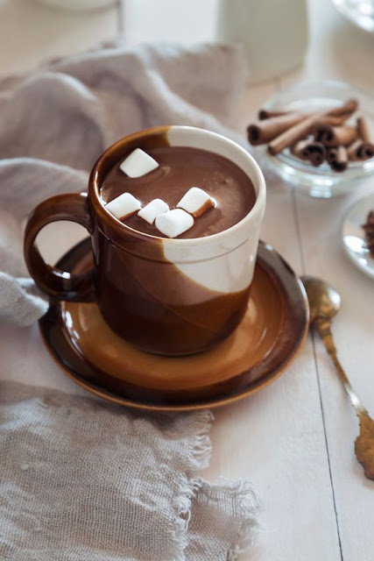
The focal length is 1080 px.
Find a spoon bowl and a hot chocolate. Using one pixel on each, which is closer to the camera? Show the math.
Spoon bowl: pixel (321, 298), depth ≈ 63.6 cm
Hot chocolate: pixel (178, 183), depth ≈ 57.8 cm
Depths: 57.8 < 63.6
Closer to the camera: hot chocolate
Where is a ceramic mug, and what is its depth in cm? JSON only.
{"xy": [154, 265], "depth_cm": 54.5}
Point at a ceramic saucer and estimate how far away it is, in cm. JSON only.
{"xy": [181, 373], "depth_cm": 59.0}
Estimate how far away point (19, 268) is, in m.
0.652
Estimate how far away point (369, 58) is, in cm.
84.3
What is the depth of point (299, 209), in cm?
71.4
